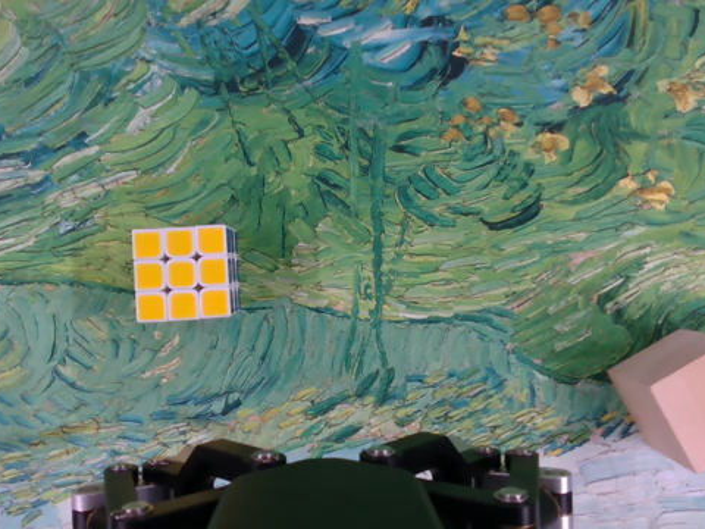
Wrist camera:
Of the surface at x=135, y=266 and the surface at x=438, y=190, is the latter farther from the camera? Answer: yes
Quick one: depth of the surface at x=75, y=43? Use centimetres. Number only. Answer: 43.3
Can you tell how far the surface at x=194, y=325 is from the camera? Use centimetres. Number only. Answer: 43.9
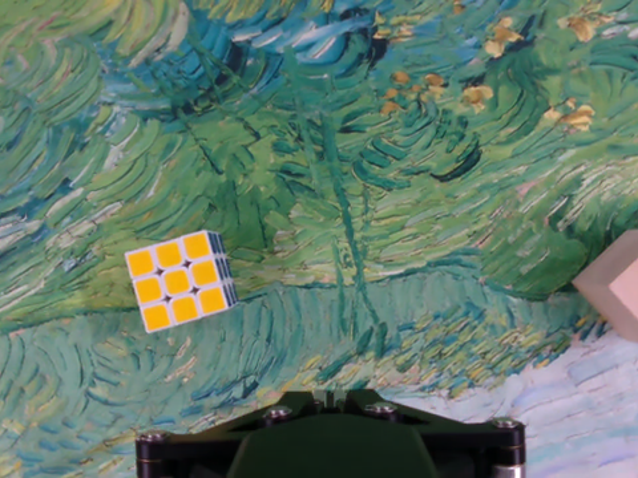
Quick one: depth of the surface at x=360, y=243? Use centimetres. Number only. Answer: 44.9
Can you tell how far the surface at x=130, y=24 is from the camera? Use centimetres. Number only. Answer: 45.2
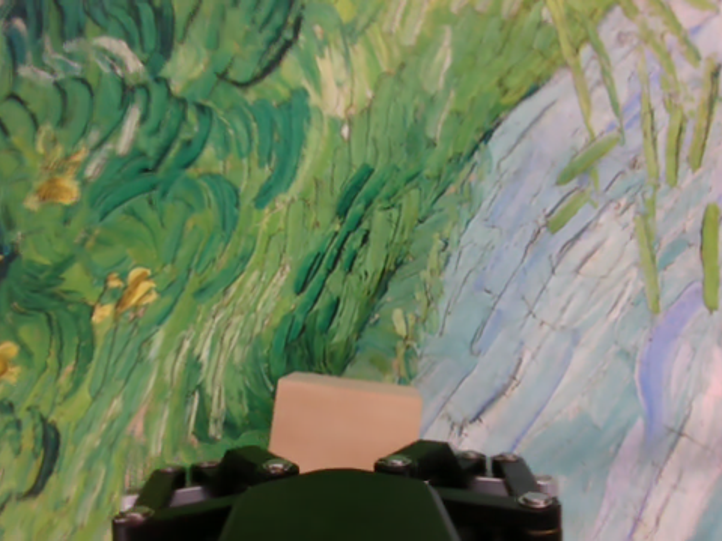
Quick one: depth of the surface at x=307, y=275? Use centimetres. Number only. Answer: 34.5
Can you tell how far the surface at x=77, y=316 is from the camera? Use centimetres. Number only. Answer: 34.6
